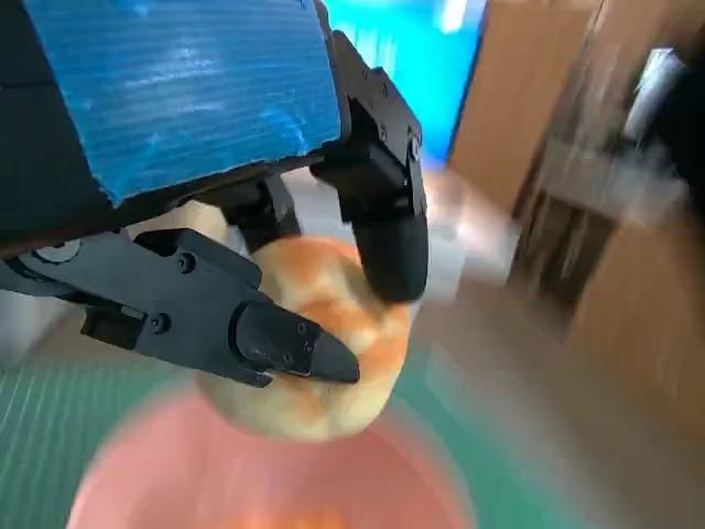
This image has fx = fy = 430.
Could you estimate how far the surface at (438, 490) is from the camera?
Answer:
roughly 23.7 centimeters
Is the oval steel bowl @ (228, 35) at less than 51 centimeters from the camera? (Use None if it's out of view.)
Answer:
None
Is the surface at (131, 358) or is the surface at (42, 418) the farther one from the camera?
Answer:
the surface at (131, 358)
